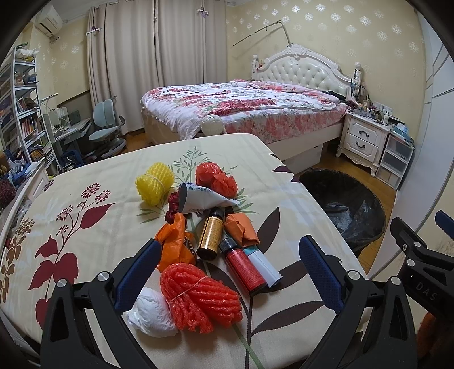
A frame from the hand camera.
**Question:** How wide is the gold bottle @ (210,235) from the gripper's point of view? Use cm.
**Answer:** 2.5 cm

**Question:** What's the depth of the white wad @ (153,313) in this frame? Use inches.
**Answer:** 4.4 in

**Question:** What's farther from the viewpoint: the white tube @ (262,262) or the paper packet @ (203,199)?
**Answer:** the paper packet

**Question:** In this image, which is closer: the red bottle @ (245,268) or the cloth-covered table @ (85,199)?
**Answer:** the red bottle

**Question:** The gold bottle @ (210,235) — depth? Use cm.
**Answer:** 19.7 cm

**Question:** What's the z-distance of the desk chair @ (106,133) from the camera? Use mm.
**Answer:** 1777 mm

